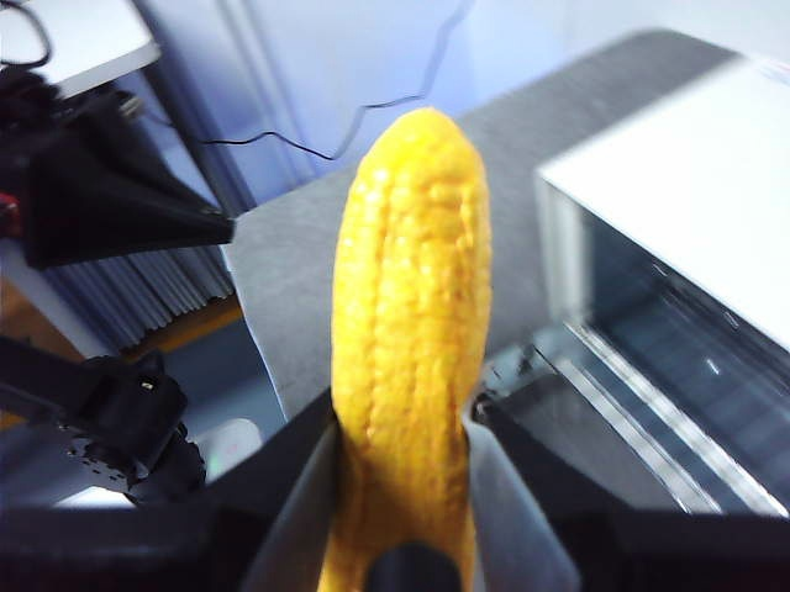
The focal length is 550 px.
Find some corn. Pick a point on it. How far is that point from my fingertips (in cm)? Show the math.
Where the fingertips would meet: pixel (404, 401), depth ~ 13.4 cm
Corn: pixel (412, 259), depth ~ 10.7 cm
Ahead = object depth - fingertip depth = 10.7 - 13.4 = -2.7 cm
Right of the fingertips ~ 0.2 cm
Down from the fingertips ~ -3.3 cm
Straight-line distance = sqrt(ahead**2 + right**2 + down**2) = sqrt((-2.7)**2 + 0.2**2 + (-3.3)**2) = 4.3 cm
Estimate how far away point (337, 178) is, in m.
0.83
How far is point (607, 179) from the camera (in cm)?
37.3
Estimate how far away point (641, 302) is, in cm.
50.6
